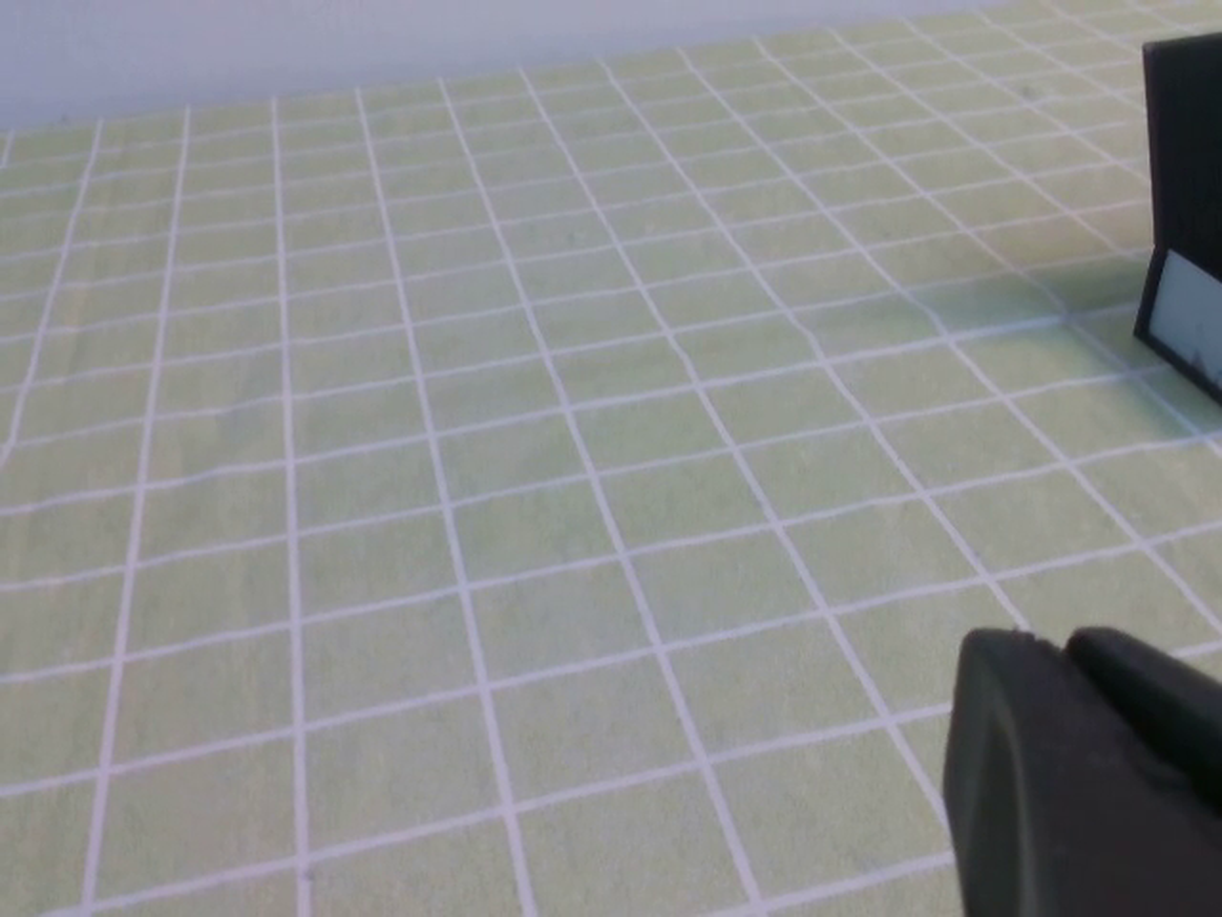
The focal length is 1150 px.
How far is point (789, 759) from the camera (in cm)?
28.1
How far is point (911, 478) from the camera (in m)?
0.364
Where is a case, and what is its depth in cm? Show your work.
Position in the image: (1188, 191)
Edges: (1178, 41), (1178, 369)
Apparent size = 369 - 41 = 328 px
Physical size ≈ 10.9 cm
Distance from the camera = focal length × physical size / apparent size = 1150 × 10.9 / 328 = 38.2 cm
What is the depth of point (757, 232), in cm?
50.6
